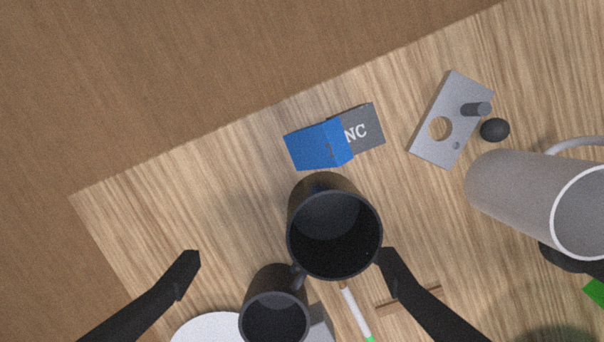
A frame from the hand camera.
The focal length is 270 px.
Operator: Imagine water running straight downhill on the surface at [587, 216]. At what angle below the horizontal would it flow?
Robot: About 90 degrees.
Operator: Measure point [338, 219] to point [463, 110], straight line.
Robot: About 7 inches.
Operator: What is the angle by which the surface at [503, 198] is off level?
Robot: About 90 degrees.
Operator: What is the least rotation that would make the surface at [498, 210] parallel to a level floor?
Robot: About 90 degrees.
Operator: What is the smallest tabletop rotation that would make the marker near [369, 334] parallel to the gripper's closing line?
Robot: About 65 degrees.
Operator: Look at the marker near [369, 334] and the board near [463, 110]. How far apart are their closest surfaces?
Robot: About 7 inches.
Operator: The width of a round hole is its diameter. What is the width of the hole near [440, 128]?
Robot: About 1 inch.
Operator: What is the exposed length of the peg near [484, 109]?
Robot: About 1 inch.
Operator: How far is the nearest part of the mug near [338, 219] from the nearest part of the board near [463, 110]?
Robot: About 3 inches.
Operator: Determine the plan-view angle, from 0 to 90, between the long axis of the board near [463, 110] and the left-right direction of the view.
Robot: About 65 degrees.
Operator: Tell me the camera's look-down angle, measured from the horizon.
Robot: About 79 degrees.
